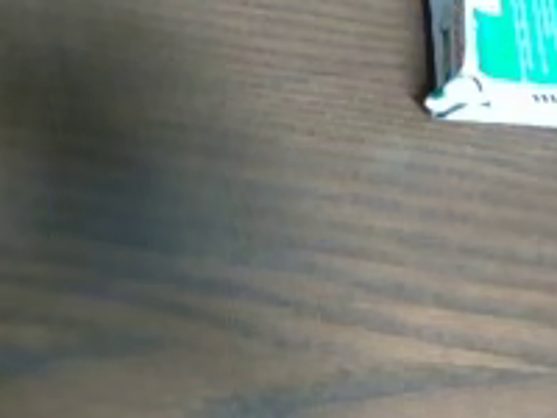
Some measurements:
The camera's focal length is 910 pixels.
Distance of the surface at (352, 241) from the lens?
254 millimetres
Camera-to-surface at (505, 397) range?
257 millimetres
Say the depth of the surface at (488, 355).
258 millimetres
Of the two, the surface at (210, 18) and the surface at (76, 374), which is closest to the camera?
The surface at (76, 374)
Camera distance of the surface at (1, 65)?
233 millimetres
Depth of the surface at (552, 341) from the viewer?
266 millimetres
